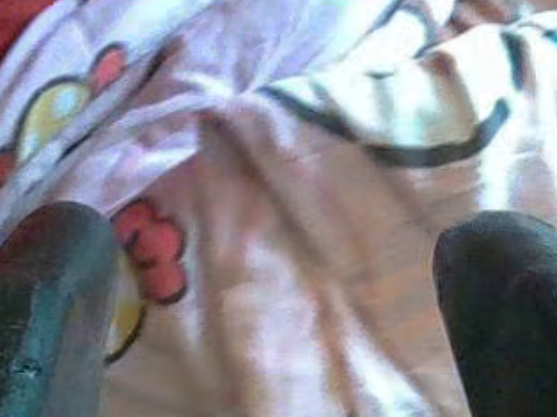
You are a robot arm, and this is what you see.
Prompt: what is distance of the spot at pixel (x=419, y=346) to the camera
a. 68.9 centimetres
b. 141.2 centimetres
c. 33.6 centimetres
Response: c

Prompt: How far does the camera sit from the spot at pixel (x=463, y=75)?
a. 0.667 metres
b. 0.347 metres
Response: b

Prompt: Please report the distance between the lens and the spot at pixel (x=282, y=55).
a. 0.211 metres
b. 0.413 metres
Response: b

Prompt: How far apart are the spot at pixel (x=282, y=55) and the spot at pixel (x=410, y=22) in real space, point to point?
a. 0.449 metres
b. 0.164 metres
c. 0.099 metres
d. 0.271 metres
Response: c

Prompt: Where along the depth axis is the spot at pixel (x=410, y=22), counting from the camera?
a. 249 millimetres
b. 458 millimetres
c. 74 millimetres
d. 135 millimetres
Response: b

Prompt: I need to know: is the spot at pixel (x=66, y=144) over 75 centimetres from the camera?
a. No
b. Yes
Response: a

